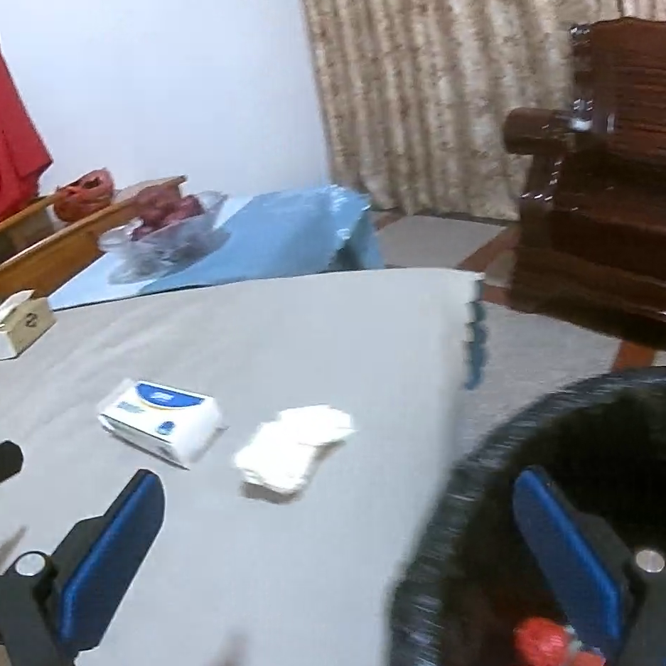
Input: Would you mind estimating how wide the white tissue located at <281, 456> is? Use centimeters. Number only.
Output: 4.2
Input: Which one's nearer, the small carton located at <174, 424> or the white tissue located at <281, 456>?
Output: white tissue
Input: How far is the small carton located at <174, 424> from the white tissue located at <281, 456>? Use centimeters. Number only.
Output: 10.2
